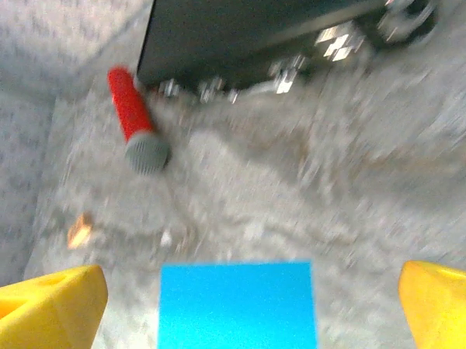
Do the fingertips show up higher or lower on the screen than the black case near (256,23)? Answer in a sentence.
The fingertips are lower in the picture.
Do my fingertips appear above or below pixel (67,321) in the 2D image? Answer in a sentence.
The fingertips appear above pixel (67,321) in the 2D image.
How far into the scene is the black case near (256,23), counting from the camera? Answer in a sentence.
The picture puts the black case near (256,23) at a depth of 227 mm.
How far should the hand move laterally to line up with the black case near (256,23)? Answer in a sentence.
The left/right displacement of the black case near (256,23) relative to the tool tip is 5 mm right.
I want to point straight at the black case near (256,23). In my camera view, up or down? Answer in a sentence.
For the fingers to point right at the black case near (256,23), the wrist-cam view says move up.
